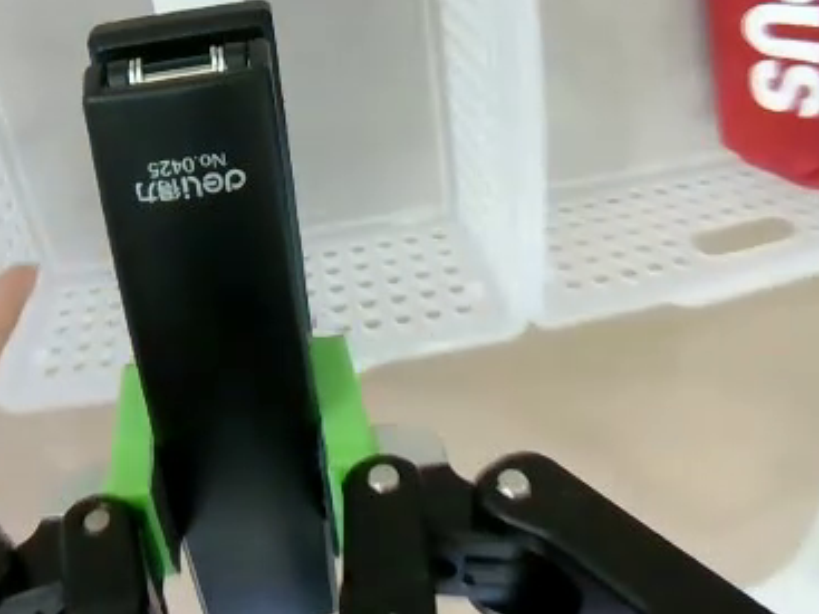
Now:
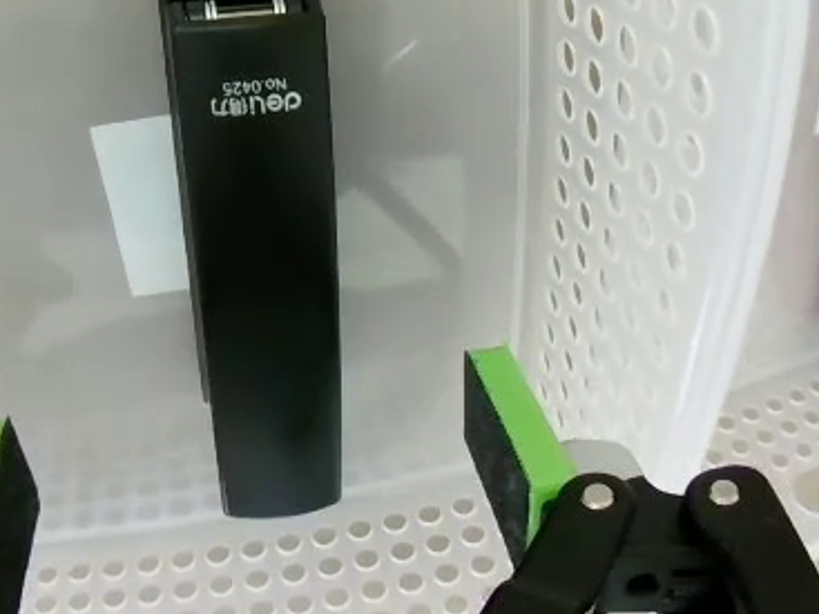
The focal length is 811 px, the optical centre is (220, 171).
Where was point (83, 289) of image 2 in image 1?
hidden
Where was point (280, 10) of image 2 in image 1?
moved
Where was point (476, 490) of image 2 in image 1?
[424, 230]
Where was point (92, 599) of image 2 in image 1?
hidden
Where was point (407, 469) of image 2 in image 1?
[369, 210]
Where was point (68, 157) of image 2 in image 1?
out of view
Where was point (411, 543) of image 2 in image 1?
[371, 262]
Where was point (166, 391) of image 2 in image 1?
hidden
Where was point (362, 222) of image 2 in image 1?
out of view
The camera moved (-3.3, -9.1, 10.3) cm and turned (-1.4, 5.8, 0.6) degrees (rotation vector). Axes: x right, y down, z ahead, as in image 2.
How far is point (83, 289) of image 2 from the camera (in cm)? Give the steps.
Same point in image 1: hidden, so can't triangulate
Depth by eye ≈ 20.6 cm
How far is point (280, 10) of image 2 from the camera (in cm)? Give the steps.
Same point in image 1: it moved, so can't triangulate
Depth by eye ≈ 14.0 cm
